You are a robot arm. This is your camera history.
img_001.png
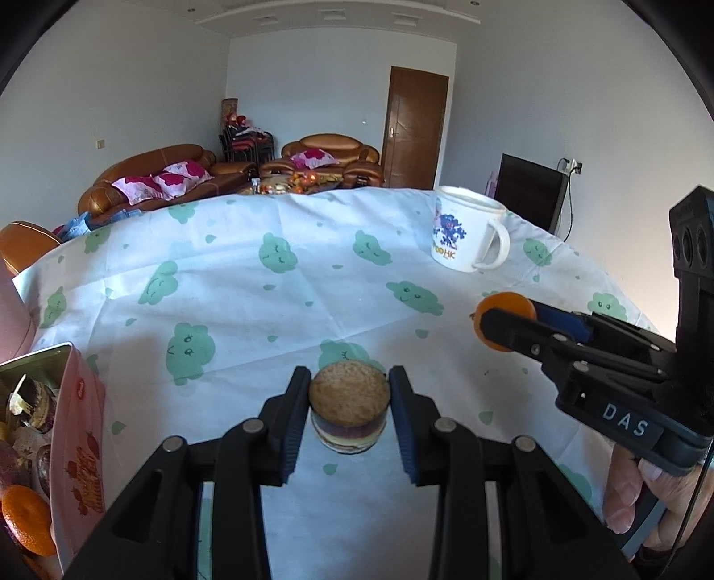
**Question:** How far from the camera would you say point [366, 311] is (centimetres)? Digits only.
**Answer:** 25.0

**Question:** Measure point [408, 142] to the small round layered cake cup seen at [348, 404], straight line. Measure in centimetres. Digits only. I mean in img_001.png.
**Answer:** 439.9

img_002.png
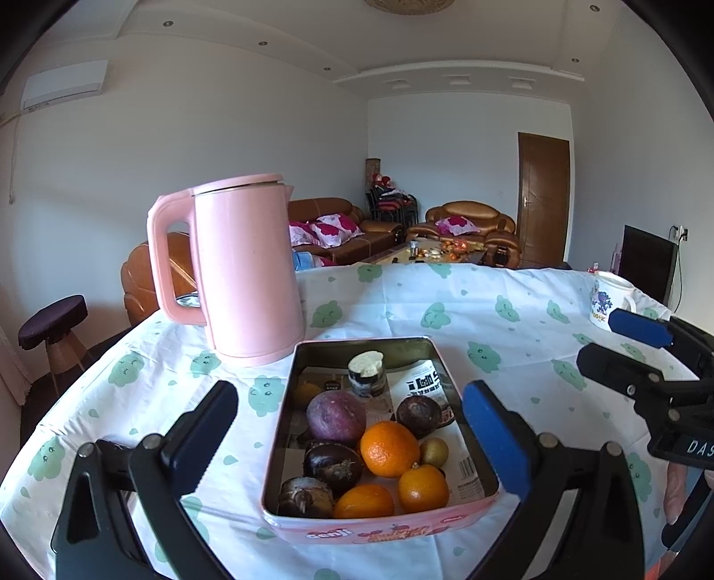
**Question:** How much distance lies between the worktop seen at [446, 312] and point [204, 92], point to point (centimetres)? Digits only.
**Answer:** 292.2

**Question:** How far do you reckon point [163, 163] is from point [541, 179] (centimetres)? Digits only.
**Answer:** 483.8

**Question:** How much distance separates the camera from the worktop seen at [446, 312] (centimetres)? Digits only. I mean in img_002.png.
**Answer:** 43.6

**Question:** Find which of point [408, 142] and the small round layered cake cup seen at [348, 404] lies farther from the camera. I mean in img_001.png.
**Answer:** point [408, 142]

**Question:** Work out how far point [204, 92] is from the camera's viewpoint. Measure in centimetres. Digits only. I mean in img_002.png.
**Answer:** 176.1

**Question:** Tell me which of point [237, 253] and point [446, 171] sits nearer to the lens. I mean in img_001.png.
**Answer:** point [237, 253]

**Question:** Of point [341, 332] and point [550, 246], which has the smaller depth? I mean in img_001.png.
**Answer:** point [341, 332]

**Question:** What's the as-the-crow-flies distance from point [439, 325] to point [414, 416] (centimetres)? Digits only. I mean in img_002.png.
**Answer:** 22.1

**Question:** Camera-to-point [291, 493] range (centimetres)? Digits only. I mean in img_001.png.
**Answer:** 11.8

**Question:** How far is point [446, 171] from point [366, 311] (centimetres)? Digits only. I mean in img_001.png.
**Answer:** 418.6

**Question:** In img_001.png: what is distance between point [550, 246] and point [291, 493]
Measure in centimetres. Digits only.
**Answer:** 46.4

